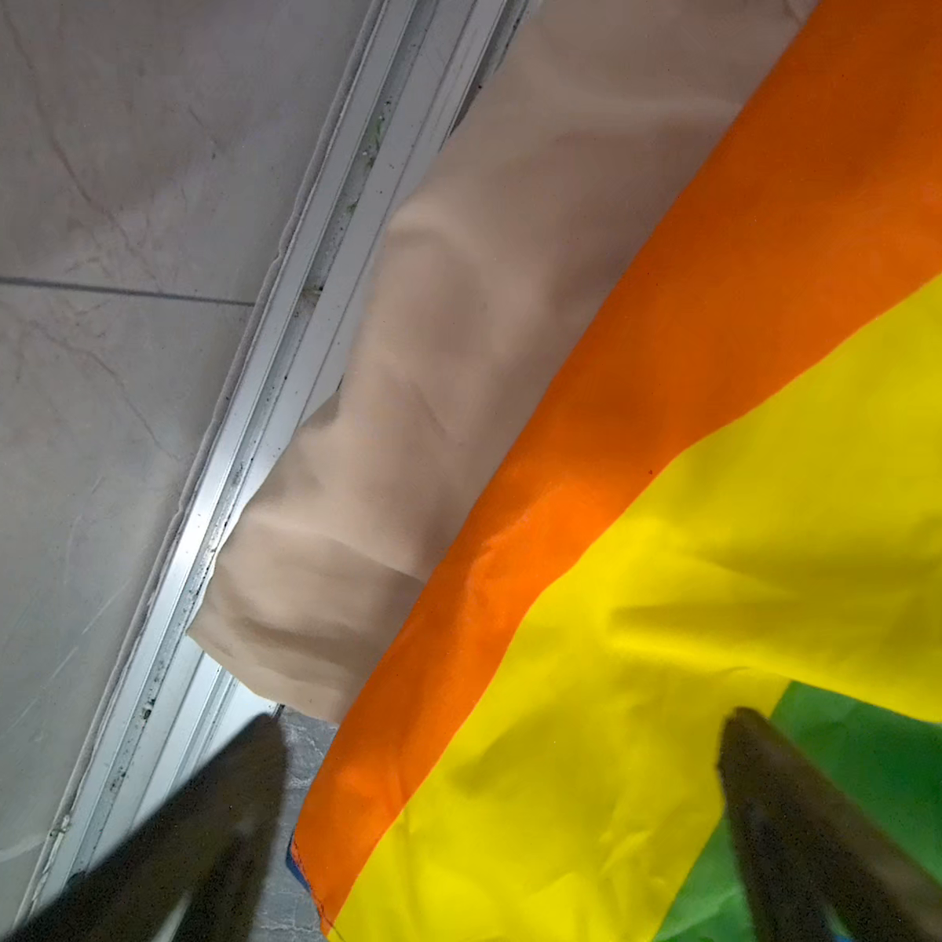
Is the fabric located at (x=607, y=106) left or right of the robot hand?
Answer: Right.
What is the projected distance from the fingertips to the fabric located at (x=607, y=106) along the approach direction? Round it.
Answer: ~4 in.
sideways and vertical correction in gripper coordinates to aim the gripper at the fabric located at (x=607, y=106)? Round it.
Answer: Right: 1 in and up: 4 in.
